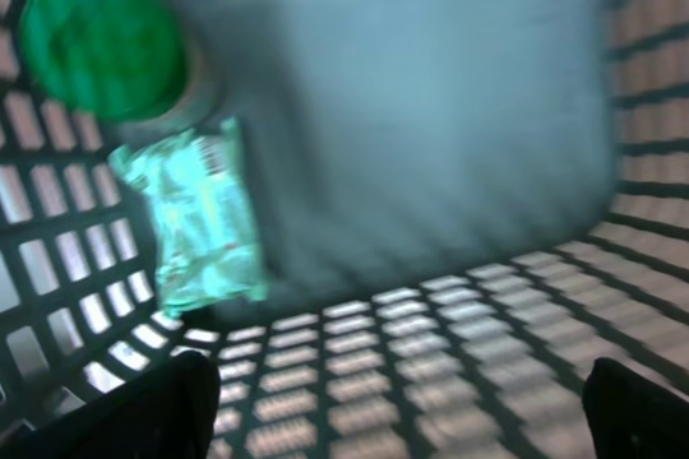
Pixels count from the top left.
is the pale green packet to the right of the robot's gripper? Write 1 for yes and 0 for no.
0
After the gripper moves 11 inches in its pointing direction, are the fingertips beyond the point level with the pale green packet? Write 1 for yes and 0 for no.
1
